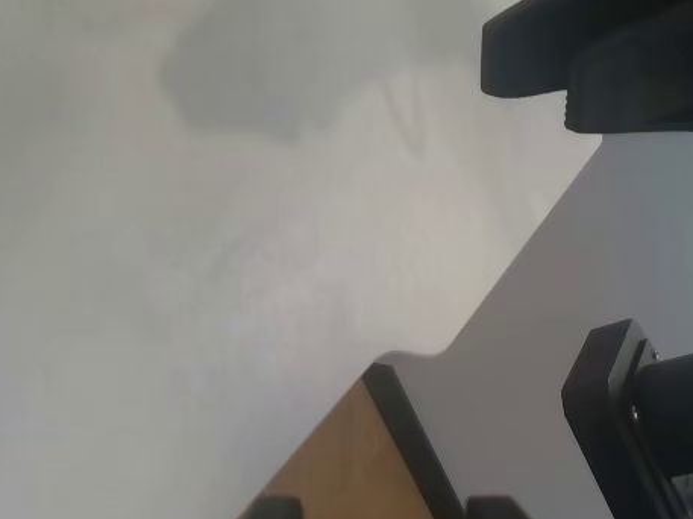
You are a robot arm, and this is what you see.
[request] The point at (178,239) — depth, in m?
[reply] Around 0.301 metres.
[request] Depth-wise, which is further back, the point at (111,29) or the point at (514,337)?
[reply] The point at (514,337) sits farther back.
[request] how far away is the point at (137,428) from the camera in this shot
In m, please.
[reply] 0.266 metres, roughly.
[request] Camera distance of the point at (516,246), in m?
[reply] Depth: 0.510 metres.
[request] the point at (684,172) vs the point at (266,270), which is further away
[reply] It's the point at (684,172).
